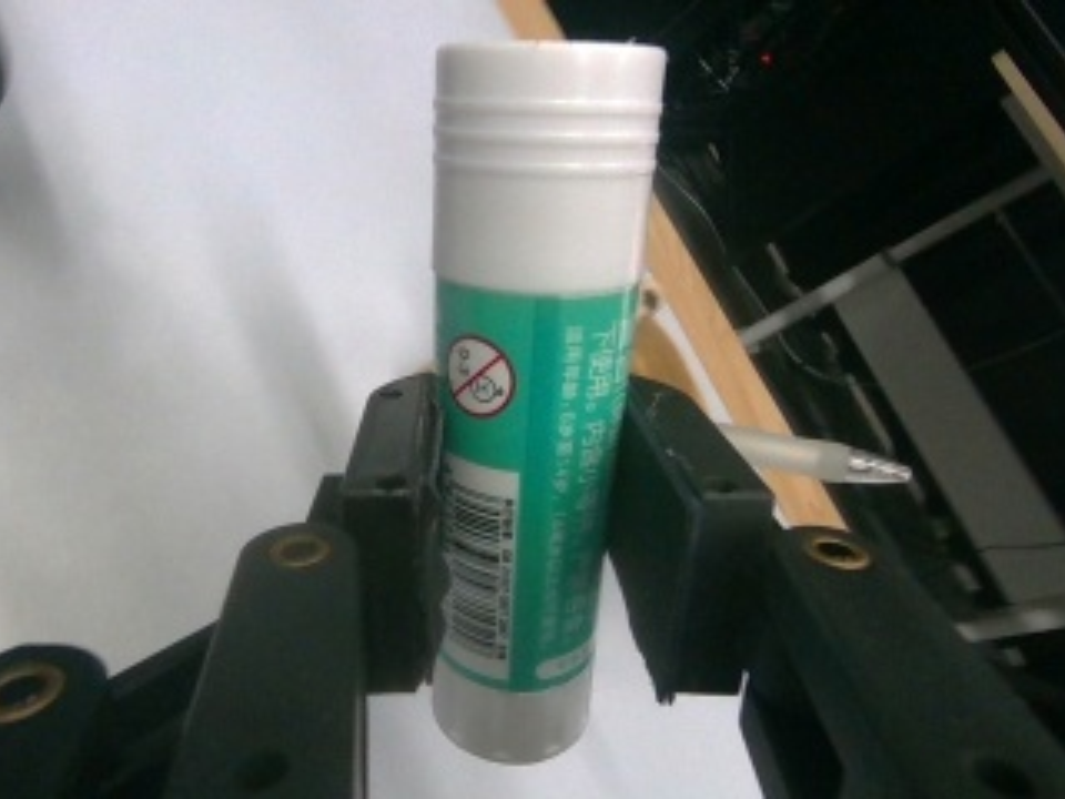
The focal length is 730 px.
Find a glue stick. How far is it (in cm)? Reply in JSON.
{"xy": [547, 104], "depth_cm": 7.4}
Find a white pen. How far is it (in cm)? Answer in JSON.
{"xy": [833, 461], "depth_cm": 20.3}
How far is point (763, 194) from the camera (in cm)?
176.5
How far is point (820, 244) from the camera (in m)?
1.773
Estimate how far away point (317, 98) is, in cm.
31.1
